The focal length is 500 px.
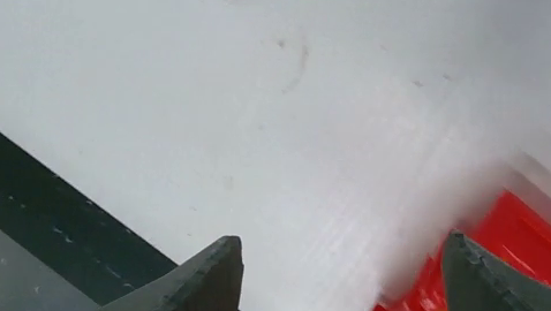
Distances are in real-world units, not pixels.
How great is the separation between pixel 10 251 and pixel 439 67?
1.691ft

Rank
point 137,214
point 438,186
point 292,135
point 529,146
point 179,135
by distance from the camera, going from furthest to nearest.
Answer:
1. point 137,214
2. point 179,135
3. point 292,135
4. point 438,186
5. point 529,146

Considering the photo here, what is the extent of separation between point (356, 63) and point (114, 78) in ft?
0.628

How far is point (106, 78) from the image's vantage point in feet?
1.284

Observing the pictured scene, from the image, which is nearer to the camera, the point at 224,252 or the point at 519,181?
the point at 224,252

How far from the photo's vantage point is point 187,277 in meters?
0.108

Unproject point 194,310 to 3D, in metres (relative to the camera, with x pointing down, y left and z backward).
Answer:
(0.031, 0.016, -0.102)

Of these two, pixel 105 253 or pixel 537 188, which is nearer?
pixel 537 188

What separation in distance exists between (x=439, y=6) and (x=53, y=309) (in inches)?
21.36

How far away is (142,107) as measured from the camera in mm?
385

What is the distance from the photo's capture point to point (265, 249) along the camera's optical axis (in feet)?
1.264

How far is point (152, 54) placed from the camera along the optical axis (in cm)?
35.9

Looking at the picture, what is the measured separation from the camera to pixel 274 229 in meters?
0.372

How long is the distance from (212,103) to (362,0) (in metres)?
0.130

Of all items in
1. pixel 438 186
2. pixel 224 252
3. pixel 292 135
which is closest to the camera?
pixel 224 252

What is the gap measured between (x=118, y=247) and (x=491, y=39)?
375mm

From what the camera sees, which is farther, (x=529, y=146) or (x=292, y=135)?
(x=292, y=135)

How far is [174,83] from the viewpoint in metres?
0.360

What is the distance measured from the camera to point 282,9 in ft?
0.970

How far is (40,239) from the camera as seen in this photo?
21.24 inches

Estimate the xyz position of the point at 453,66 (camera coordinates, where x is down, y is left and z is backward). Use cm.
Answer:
(-4.8, -9.5, -25.8)

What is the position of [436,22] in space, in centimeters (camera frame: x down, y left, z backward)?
(-6.9, -8.4, -25.4)

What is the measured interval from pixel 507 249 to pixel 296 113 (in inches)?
5.98
